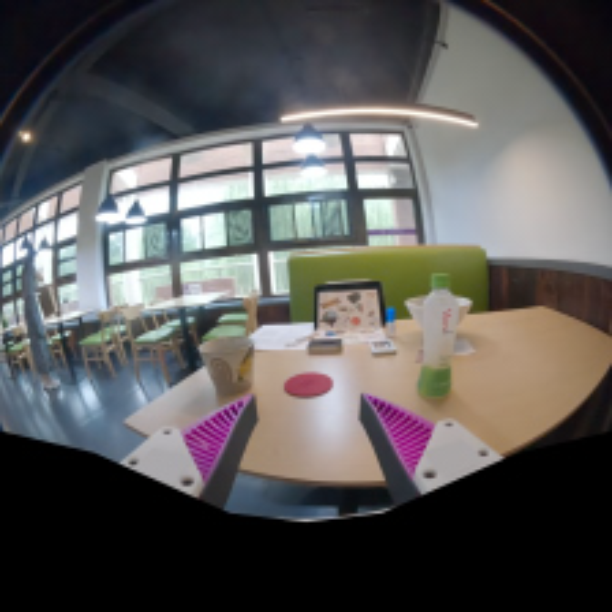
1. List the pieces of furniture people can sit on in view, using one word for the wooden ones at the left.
Chairs
2. In this picture, how far from the camera is the green bottle at pixel x=441, y=310 in meters? Just the number.
0.30
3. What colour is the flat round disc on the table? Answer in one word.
Red
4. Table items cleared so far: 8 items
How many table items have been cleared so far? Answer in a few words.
8 items
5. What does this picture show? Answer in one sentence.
A two-fingered gripper faces a wooden table with a bottle, a bowl, a paper cup and other items on it, in a room with large windows and more tables and chairs.
